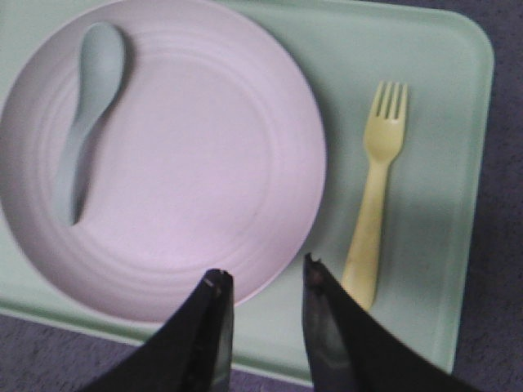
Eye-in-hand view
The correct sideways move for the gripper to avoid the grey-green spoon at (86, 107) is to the right.
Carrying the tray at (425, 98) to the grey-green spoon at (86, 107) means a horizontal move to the left in the frame.
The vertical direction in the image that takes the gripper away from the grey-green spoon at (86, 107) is down.
